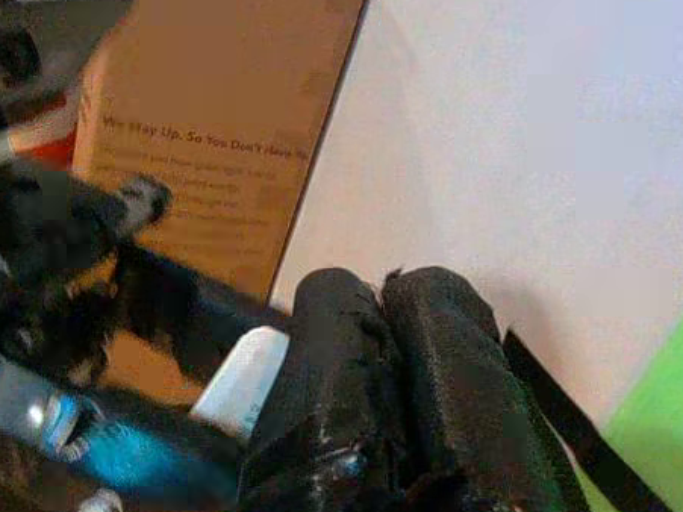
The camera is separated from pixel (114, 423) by 0.099 m.
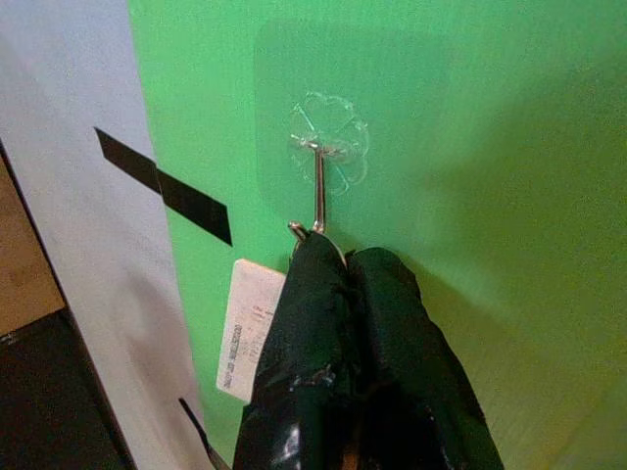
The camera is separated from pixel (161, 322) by 0.272 m.
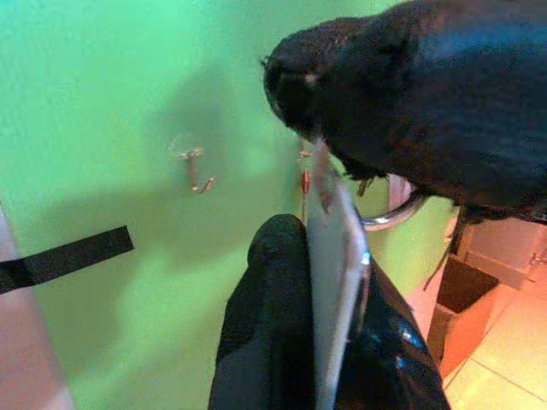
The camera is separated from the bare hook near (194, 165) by 0.226 m.
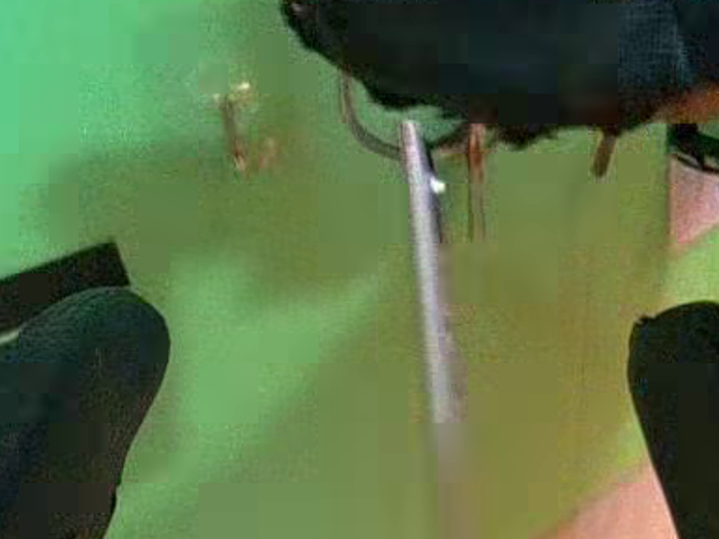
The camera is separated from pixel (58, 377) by 0.074 m.
